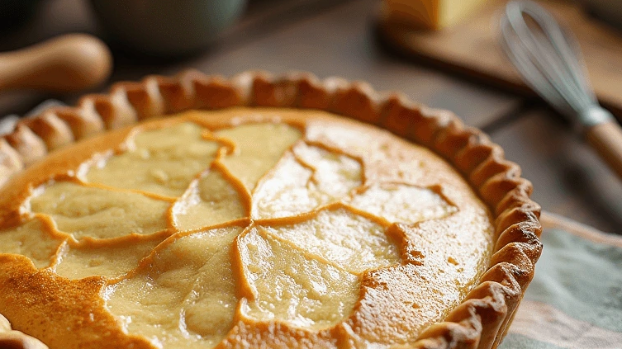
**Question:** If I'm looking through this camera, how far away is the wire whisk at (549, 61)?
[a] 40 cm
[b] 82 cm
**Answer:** [b] 82 cm

